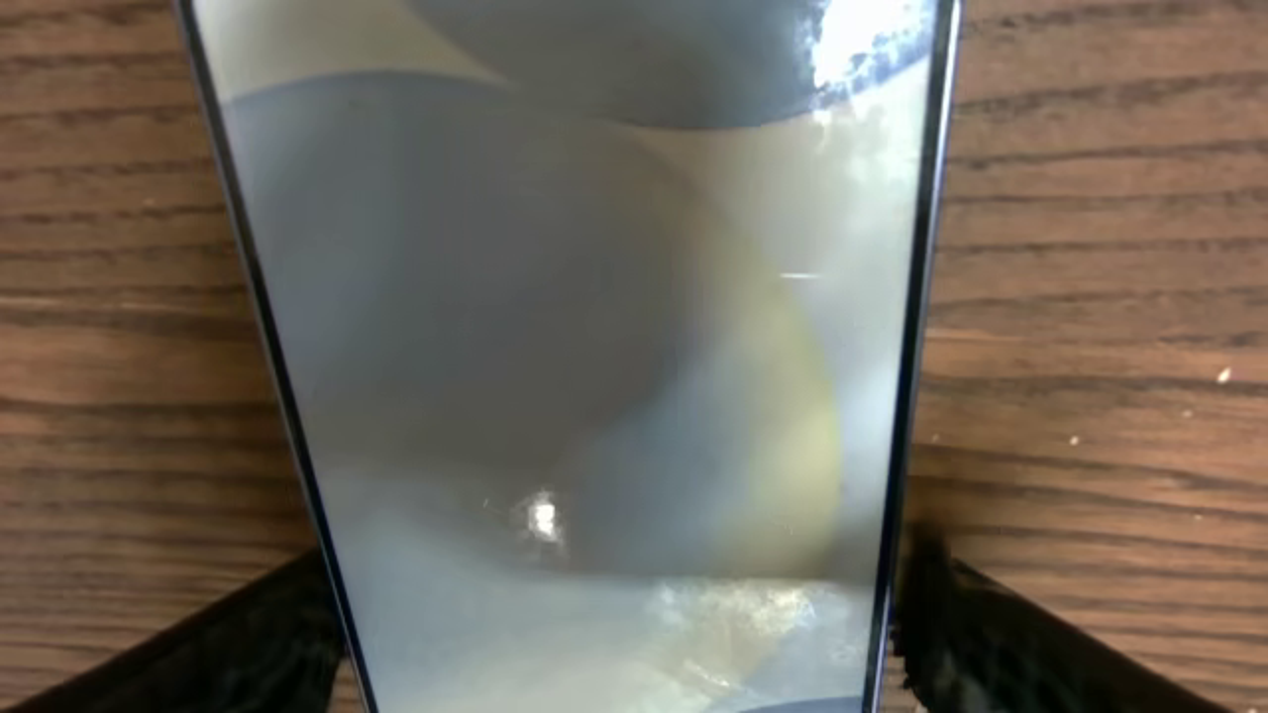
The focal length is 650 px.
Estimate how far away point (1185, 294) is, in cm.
7.9
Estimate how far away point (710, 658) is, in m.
0.088
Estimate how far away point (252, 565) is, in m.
0.097
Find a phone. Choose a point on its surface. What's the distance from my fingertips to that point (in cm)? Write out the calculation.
Where the fingertips would meet: pixel (629, 585), depth ~ 9.5 cm
Phone: pixel (583, 199), depth ~ 6.7 cm
Forward = object depth - fingertip depth = 6.7 - 9.5 = -2.8 cm
Right of the fingertips ~ -0.4 cm
Down from the fingertips ~ -5.0 cm
Distance = sqrt(forward**2 + right**2 + down**2) = sqrt((-2.8)**2 + (-0.4)**2 + (-5.0)**2) = 5.7 cm
